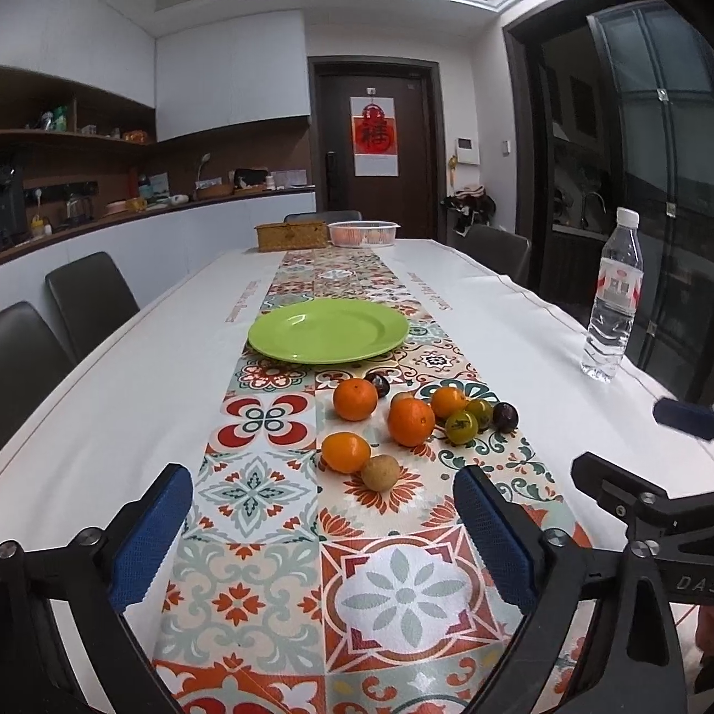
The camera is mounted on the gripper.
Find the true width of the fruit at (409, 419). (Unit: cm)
4.1 cm.
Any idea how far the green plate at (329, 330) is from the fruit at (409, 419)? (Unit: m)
0.253 m.
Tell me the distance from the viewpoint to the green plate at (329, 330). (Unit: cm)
48.7 cm.
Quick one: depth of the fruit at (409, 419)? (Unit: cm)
26.2 cm.
